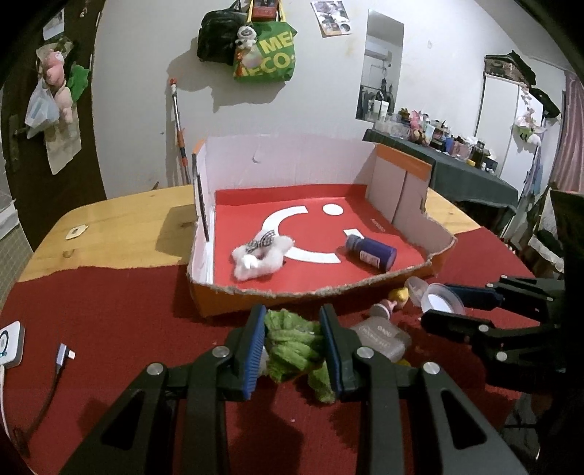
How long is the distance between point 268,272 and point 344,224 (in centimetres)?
16.0

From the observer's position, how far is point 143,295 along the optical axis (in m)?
0.190

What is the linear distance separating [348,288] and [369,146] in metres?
0.277

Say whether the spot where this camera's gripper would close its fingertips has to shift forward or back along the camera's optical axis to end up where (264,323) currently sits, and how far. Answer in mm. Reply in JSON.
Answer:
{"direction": "back", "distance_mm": 19}

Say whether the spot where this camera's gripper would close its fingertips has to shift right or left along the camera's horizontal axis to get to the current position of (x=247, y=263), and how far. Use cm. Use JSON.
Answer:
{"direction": "left", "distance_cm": 4.1}

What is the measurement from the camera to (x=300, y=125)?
48.17 inches

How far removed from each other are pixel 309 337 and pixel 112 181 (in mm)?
1704

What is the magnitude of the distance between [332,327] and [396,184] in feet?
0.944

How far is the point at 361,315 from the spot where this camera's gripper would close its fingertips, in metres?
0.093

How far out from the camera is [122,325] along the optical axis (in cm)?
15.8

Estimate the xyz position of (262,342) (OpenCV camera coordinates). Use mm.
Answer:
(-15, 45, 106)

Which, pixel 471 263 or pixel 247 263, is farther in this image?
pixel 471 263

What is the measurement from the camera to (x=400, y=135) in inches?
46.76

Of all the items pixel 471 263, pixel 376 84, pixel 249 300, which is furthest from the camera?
pixel 376 84

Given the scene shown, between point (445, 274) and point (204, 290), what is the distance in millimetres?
281

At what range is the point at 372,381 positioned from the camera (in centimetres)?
6.2

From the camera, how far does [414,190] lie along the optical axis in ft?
0.891

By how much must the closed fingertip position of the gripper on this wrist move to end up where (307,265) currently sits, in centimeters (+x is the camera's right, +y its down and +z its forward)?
(1.7, -2.3, 10.5)

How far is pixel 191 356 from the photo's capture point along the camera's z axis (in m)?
0.150

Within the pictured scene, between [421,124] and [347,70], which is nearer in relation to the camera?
[347,70]

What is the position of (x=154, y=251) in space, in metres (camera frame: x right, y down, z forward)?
(-0.175, -0.003, 0.248)

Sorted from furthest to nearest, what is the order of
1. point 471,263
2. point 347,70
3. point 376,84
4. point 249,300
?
point 376,84 → point 347,70 → point 471,263 → point 249,300

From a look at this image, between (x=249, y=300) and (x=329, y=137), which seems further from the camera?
(x=329, y=137)

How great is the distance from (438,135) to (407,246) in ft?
4.630

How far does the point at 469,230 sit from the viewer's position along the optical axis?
0.366 meters

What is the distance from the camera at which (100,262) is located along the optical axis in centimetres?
22.0

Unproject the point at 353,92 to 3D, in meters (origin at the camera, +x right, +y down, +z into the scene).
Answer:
(0.389, -1.021, 1.112)
